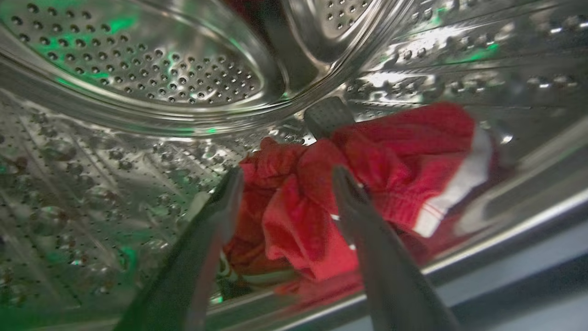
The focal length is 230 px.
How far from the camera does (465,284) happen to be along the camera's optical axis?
127 millimetres

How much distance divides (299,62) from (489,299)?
33.9 cm

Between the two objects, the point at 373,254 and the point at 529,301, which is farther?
the point at 529,301

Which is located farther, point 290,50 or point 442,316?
point 290,50

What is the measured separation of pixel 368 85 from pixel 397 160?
222 mm

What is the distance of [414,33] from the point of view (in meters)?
0.302

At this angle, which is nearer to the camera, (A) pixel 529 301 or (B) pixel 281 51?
(A) pixel 529 301

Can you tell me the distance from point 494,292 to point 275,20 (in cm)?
33.7

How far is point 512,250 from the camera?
12.2cm

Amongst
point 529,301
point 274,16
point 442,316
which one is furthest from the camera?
point 274,16

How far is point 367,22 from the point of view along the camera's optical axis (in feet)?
1.058

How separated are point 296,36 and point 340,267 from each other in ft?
0.982

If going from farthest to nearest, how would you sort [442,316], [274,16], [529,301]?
[274,16]
[529,301]
[442,316]

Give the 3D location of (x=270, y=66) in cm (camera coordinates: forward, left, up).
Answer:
(34.4, 3.4, 14.2)

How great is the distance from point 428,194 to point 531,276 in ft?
0.216

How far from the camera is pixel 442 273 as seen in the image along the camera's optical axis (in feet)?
0.436

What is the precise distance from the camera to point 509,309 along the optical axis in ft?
0.367

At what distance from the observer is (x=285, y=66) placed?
1.154 ft

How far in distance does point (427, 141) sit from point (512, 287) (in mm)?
100

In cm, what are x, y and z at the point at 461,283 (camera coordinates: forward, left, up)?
(12.8, -9.9, -7.2)

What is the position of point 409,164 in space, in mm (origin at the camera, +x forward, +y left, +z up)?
(153, -80, -3)

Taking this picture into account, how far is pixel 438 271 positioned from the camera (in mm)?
134

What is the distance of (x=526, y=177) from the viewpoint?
0.134 m
